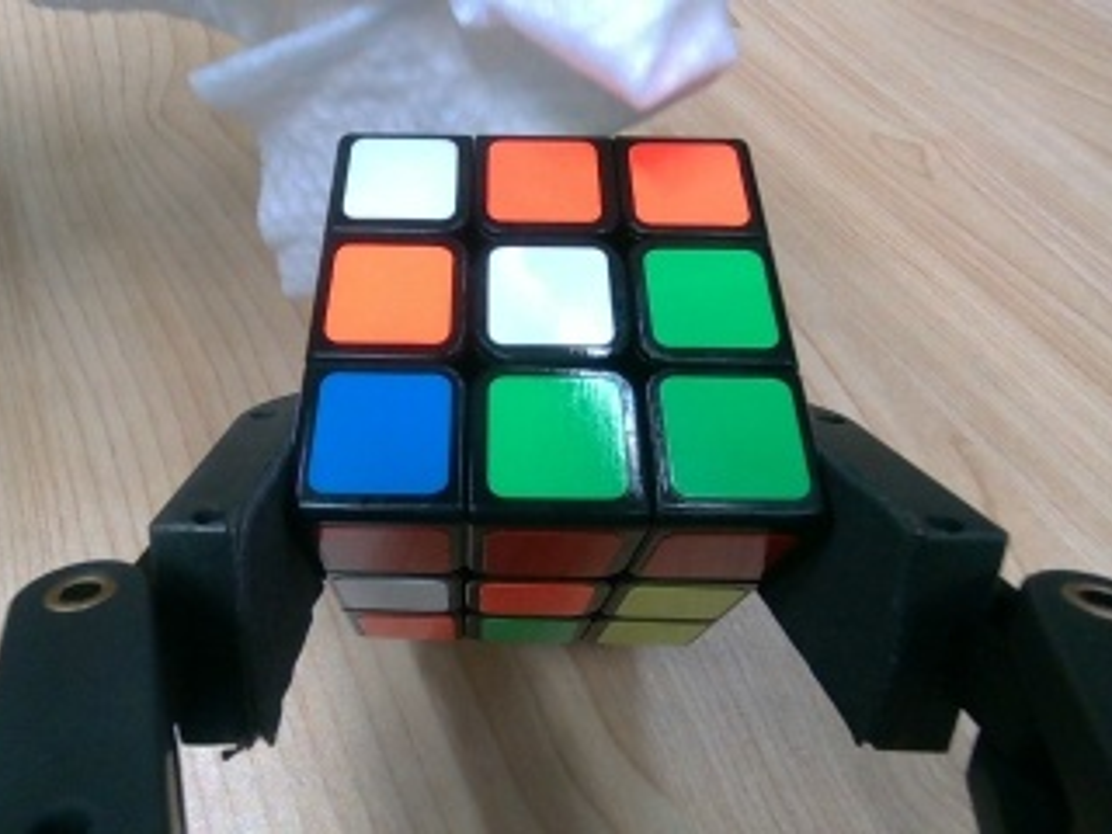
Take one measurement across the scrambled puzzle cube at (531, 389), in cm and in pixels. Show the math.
Actual span ~ 4.9 cm
Edges: (304, 389), (800, 389)
Span in the image = 800 - 304 = 496 px
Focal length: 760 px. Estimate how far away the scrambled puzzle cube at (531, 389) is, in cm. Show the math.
Distance from the camera = focal length * actual span / span in the image = 760 * 4.9 / 496 = 7.5 cm
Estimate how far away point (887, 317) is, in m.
0.182
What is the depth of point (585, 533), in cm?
7.0
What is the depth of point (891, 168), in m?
0.211
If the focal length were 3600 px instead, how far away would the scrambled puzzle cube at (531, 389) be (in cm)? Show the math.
Distance from the camera = focal length * actual span / span in the image = 3600 * 4.9 / 496 = 35.6 cm
